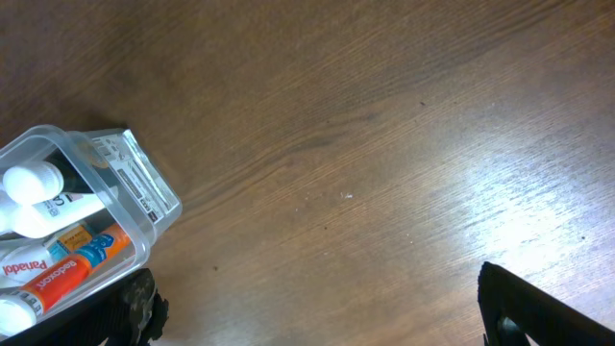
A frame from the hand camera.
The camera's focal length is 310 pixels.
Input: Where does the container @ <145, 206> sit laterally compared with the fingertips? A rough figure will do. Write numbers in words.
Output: left: fourteen centimetres
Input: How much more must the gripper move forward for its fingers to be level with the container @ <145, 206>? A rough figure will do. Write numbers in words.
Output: seventeen centimetres
